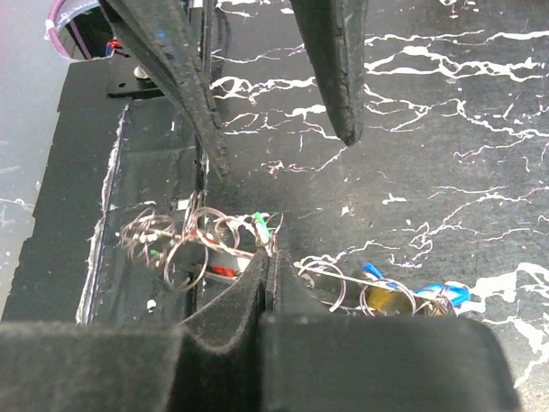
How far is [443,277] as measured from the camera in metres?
0.236

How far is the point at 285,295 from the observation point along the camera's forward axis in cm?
9.6

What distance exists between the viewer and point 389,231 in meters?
0.255

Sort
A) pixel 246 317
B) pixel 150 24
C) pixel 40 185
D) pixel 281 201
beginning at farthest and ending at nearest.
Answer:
pixel 40 185
pixel 281 201
pixel 150 24
pixel 246 317

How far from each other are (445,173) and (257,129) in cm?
14.6

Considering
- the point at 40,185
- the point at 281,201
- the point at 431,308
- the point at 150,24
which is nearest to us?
the point at 150,24

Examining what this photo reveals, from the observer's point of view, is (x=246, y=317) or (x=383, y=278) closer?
(x=246, y=317)

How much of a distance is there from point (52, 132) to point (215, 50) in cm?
15.9

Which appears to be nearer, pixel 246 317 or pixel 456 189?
pixel 246 317

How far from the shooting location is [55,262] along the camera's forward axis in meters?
0.267

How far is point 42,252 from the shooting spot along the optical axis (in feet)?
0.893

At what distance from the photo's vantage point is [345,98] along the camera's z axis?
131 millimetres

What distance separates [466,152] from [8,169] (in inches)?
13.93

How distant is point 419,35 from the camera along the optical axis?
13.95 inches

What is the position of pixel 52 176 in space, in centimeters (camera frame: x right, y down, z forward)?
(-17.0, -2.3, 30.7)

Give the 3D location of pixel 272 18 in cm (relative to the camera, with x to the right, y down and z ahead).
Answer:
(-0.1, -18.5, 38.7)

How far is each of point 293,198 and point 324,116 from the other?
0.264 feet

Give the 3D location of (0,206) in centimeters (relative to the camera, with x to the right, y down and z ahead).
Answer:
(-20.4, 0.0, 29.8)

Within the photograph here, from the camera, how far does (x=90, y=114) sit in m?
0.340

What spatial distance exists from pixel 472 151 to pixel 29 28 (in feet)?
1.470

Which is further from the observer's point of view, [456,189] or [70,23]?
[70,23]

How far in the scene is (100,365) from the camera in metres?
0.032

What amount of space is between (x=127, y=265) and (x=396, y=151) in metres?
0.207
